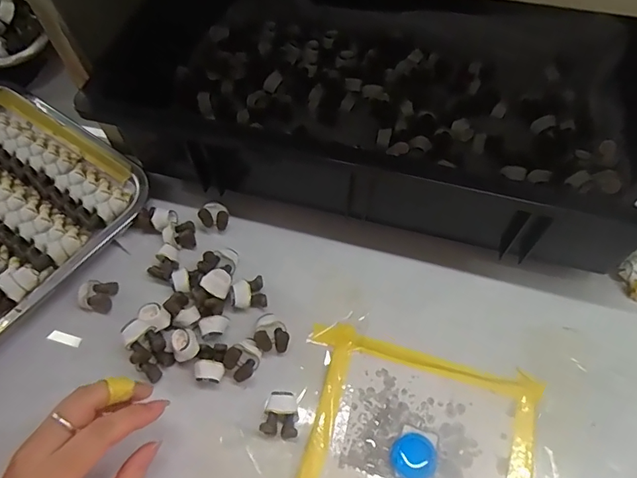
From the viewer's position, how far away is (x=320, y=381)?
34.3 centimetres

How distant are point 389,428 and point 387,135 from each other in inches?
9.76

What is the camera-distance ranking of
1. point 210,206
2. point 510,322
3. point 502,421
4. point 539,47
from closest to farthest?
point 502,421, point 510,322, point 210,206, point 539,47

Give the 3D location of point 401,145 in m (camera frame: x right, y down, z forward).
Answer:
(0.071, -0.080, 0.396)

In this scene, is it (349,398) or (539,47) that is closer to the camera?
(349,398)

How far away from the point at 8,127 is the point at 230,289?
0.956 ft

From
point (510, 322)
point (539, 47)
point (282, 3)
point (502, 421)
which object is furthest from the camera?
point (282, 3)

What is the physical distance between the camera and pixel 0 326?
13.56 inches

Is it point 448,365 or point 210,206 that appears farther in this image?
point 210,206

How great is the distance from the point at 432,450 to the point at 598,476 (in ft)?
0.36

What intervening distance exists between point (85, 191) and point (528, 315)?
0.39m

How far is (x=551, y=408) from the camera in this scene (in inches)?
13.02

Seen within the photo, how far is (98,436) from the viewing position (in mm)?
254

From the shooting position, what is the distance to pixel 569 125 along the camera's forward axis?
418 mm

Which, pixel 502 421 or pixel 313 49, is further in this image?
pixel 313 49

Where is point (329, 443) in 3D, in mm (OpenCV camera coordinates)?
(7, 141, 317)

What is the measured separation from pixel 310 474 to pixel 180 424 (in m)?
0.10

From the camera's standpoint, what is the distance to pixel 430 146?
1.361 ft

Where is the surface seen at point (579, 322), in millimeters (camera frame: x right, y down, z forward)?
(204, 65, 362)

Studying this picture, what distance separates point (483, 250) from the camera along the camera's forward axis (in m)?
0.40

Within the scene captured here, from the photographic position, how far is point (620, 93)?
0.42 meters

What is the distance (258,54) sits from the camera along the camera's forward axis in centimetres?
46.3

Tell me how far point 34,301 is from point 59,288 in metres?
0.02
